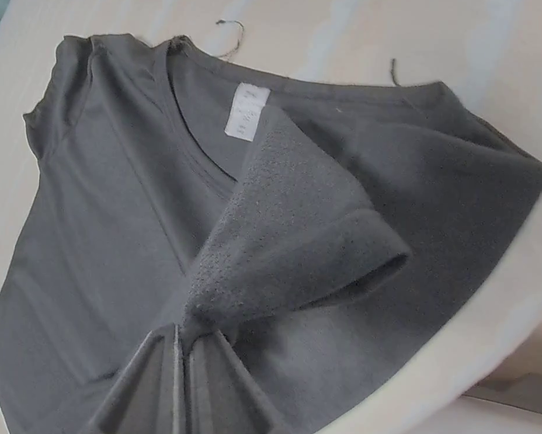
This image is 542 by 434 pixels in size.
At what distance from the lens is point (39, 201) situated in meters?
0.277

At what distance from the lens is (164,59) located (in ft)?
0.594

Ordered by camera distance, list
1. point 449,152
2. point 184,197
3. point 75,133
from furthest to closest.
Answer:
point 75,133
point 184,197
point 449,152

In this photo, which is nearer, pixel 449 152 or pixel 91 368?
pixel 449 152

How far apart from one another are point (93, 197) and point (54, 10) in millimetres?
415

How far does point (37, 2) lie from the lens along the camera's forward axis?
428 mm

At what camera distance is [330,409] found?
0.134 metres

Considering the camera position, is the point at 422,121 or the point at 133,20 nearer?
the point at 422,121

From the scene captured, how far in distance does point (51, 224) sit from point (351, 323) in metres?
0.292

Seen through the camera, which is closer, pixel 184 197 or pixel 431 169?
pixel 431 169

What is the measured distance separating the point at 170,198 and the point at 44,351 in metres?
0.254

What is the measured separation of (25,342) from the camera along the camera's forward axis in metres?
0.282

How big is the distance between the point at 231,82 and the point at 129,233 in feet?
0.420

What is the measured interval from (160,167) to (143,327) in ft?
0.361

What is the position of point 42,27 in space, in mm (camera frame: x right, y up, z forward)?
(-399, 345, 372)

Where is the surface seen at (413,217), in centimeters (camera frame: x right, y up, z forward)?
(5.8, -0.1, 12.4)

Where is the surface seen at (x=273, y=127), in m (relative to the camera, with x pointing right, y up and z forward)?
(0.002, 0.040, 0.134)

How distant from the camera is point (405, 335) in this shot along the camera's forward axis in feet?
0.404

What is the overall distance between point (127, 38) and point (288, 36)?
142 mm

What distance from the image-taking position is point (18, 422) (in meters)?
0.289

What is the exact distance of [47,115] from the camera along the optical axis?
0.276 m

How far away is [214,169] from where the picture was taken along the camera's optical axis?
0.174 meters

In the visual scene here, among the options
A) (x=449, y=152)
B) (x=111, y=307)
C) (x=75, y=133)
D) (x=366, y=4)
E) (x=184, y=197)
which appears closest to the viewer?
(x=449, y=152)
